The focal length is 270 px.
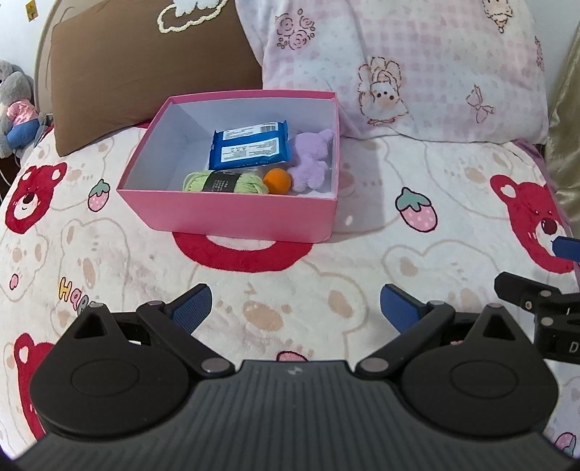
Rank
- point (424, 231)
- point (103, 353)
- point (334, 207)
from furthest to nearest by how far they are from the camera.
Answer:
1. point (424, 231)
2. point (334, 207)
3. point (103, 353)

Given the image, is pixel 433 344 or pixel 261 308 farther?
pixel 261 308

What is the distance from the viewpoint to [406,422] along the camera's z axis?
41mm

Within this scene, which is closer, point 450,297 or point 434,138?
point 450,297

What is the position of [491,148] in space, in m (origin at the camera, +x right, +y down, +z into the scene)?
(0.427, -0.168, 0.451)

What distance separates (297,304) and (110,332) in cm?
28.2

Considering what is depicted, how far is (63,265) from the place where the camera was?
0.359 metres

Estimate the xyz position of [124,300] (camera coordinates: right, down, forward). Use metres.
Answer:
(-0.248, 0.109, 0.333)

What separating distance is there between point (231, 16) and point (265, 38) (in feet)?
0.296

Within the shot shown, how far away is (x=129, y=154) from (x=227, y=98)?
258 millimetres

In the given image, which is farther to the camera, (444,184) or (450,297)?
(444,184)

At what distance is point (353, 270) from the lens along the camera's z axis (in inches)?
13.97

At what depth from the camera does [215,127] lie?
18.18 inches

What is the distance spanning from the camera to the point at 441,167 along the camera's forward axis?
43.3 cm

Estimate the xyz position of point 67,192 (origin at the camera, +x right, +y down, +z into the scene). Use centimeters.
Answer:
(-50.0, -7.6, 44.3)

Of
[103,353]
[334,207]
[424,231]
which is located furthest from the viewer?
[424,231]

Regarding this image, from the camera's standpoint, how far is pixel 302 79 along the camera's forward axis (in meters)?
0.408

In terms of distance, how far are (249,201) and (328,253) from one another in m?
0.135

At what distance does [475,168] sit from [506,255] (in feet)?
0.601

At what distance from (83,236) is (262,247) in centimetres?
34.4

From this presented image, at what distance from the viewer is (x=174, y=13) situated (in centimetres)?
38.1

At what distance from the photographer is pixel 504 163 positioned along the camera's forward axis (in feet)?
1.415

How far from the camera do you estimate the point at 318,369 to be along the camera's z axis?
62mm
